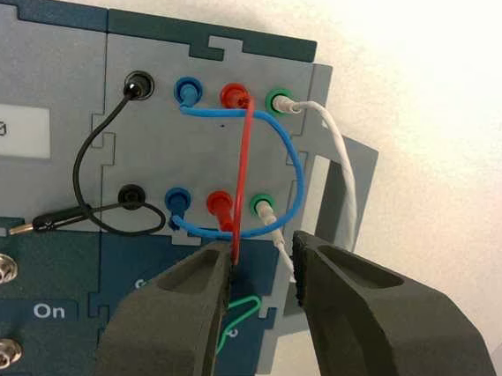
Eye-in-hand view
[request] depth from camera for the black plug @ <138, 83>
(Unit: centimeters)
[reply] 17.3 cm or so.
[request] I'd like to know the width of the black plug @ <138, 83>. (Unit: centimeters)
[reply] I'd say 1.3 cm.
